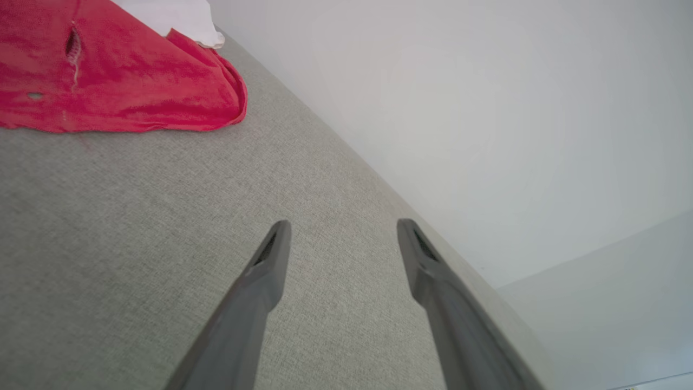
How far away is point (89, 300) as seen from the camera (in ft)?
0.427

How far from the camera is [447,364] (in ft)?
0.208

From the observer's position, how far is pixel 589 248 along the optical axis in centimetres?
69.0

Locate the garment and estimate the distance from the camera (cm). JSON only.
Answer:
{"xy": [135, 80], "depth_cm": 19.0}

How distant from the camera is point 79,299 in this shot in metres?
0.128

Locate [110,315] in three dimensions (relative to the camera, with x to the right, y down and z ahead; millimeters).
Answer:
(-120, 65, 133)

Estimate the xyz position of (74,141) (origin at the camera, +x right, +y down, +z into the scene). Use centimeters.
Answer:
(-17.0, -3.0, 16.2)

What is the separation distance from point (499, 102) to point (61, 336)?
0.642 m

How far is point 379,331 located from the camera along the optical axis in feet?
0.784

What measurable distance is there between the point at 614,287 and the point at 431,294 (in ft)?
3.504

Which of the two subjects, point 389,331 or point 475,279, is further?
point 475,279

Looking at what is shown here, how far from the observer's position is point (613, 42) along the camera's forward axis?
43.4cm

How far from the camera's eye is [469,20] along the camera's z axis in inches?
17.77

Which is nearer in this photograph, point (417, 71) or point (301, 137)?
point (301, 137)

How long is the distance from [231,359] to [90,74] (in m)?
0.219

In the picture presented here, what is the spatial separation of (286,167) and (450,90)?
1.317 ft

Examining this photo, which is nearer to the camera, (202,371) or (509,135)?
(202,371)

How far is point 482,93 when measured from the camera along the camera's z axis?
1.690 ft
